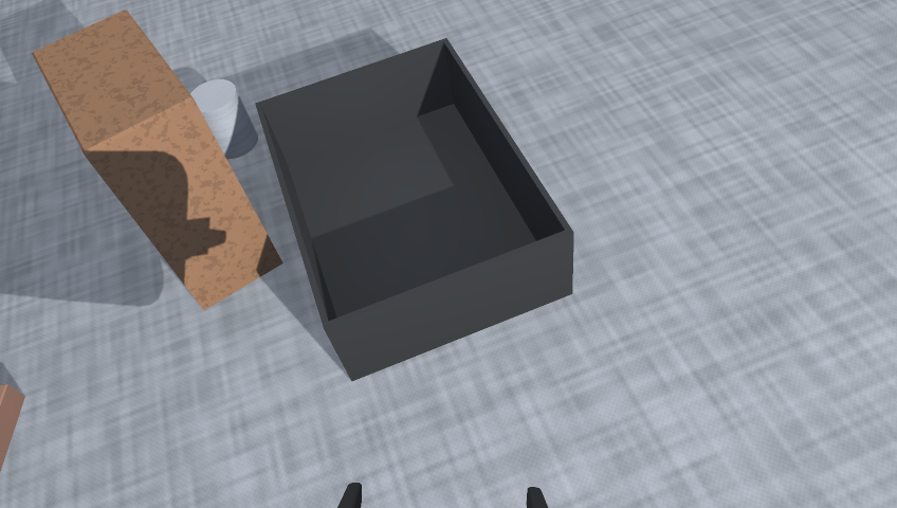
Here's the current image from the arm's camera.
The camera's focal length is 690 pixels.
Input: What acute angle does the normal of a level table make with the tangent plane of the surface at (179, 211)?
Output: 0 degrees
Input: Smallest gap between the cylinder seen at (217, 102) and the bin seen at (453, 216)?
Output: 2.0 centimeters
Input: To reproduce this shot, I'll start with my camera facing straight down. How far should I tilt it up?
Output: 38 degrees
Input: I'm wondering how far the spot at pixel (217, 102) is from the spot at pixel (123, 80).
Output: 8.0 centimeters
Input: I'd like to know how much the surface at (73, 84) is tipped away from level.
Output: 0 degrees
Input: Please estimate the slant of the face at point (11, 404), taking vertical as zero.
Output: 0 degrees
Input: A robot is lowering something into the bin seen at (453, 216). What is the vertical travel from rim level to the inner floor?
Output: 3.3 centimeters
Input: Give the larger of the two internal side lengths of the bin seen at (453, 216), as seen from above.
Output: 11.2 centimeters
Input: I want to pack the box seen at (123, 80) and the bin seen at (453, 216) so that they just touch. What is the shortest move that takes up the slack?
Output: 1.1 centimeters
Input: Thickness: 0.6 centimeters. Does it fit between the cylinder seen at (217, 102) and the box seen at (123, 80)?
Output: yes
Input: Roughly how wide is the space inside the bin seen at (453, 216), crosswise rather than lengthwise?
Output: 7.9 centimeters
